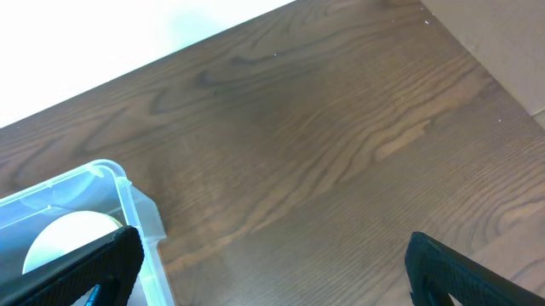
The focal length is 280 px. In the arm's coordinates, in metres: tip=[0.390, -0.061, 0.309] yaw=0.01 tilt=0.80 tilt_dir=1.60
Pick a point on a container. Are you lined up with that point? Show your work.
Container: at (94, 188)
Spot straight below the gripper: (276, 257)
Offset right in the image: about -0.214 m
Offset up in the image: about 0.074 m
Image right, in the arm's axes = (cos(yaw), sin(yaw)) = (cos(0.01), sin(0.01)) = (1.000, 0.010)
Image up, in the arm's axes = (-sin(yaw), cos(yaw)) = (-0.010, 1.000)
Move = offset right * image right + offset up * image up = -0.214 * (1.000, 0.010) + 0.074 * (-0.010, 1.000) = (-0.215, 0.072) m
New position = tip + move = (0.390, -0.061) + (-0.215, 0.072) = (0.175, 0.011) m
Length of the move = sqrt((-0.215)^2 + 0.072^2) = 0.227 m
Lined up (within 0.02 m)? 0.227 >= 0.02, so no
